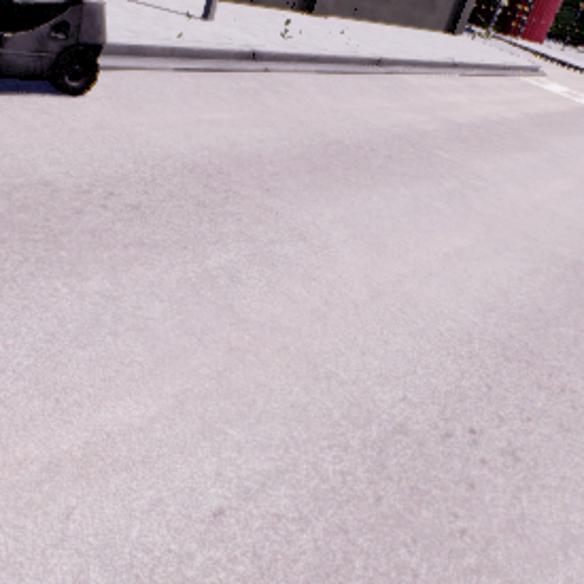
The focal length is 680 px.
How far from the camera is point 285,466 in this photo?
3.90m

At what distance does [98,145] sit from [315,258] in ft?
8.80

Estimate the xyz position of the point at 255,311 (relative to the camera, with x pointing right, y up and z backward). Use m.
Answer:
(-0.27, -0.13, -5.21)

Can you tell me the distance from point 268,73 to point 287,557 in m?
10.6

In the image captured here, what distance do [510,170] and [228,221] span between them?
6828 mm

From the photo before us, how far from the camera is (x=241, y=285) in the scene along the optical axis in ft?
18.0

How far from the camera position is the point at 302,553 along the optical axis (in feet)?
11.2

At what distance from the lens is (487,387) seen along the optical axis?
523cm

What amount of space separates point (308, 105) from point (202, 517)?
8984 millimetres

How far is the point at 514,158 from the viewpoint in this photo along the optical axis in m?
12.4

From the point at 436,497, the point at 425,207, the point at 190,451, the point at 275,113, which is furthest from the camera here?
the point at 275,113

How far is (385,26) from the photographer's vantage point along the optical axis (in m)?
23.3

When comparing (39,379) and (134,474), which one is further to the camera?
(39,379)

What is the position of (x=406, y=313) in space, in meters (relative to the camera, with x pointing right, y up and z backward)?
(1.00, -0.17, -5.89)

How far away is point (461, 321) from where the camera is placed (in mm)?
6058

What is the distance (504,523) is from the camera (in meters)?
4.01

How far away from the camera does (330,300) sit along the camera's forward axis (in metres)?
5.69

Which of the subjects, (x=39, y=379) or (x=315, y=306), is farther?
(x=315, y=306)

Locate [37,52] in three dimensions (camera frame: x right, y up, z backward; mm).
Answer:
(-2832, 2693, -7509)

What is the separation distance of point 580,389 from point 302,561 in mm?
3284

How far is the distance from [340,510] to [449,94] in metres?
14.6

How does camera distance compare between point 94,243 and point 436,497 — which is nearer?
point 436,497

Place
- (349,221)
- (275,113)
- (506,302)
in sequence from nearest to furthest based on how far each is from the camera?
(506,302), (349,221), (275,113)
